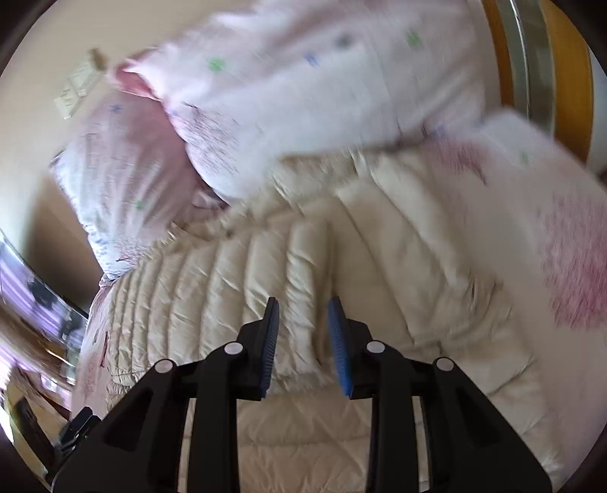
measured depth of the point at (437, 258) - 16.7 cm.
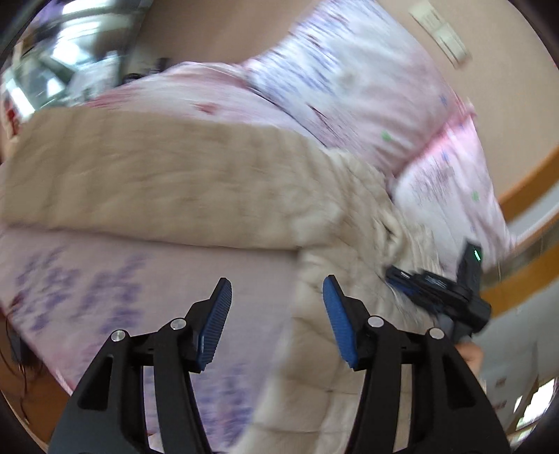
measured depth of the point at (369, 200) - 33.8 cm.
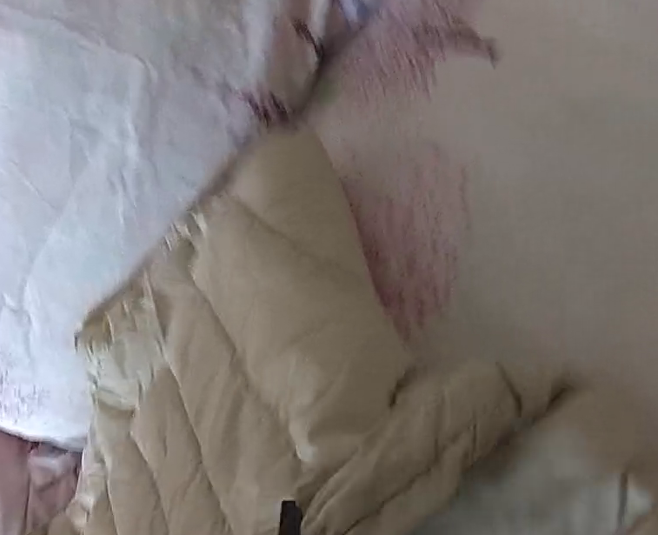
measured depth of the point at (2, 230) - 26.6 cm.
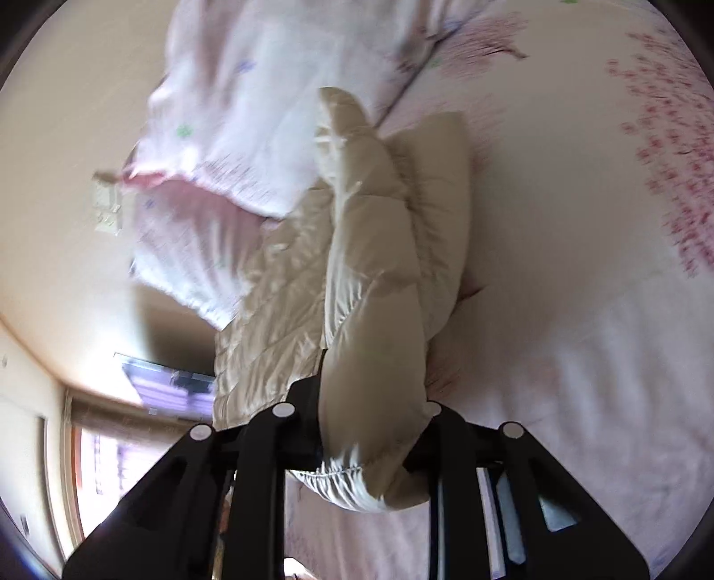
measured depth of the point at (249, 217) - 46.3 cm.
